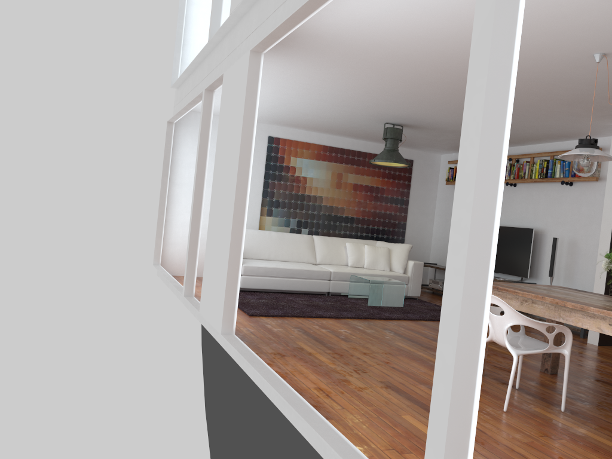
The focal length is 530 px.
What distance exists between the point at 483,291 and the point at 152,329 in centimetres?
793

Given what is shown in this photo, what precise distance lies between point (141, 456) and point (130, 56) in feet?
20.3

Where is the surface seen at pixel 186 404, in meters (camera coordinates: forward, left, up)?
(8.30, 1.87, -2.75)

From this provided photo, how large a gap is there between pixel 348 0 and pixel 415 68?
1.46 metres

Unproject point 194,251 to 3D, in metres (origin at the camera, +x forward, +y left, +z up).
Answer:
(5.36, 1.13, -0.22)

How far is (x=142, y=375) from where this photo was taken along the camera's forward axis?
8244mm

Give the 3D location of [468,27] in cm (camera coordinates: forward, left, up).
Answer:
(365, -112, 139)

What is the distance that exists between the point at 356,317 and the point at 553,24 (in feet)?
12.0

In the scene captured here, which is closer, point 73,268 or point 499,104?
point 499,104

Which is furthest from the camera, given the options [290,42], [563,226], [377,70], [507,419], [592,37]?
[563,226]

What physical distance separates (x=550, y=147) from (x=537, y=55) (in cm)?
385

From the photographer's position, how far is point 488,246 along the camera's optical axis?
5.07ft

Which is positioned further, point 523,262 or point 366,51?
point 523,262

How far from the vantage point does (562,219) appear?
722cm

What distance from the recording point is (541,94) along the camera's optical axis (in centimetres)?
509

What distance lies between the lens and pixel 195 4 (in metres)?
7.92

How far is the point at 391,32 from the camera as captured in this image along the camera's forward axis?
3.89 m

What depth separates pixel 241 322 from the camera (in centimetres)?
519

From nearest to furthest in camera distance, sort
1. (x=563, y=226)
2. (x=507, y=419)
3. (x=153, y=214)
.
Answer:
(x=507, y=419)
(x=563, y=226)
(x=153, y=214)

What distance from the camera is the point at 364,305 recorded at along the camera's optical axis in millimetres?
6985

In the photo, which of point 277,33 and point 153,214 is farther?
point 153,214

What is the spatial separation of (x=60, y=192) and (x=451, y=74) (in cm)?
629

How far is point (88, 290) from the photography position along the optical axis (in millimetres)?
8346
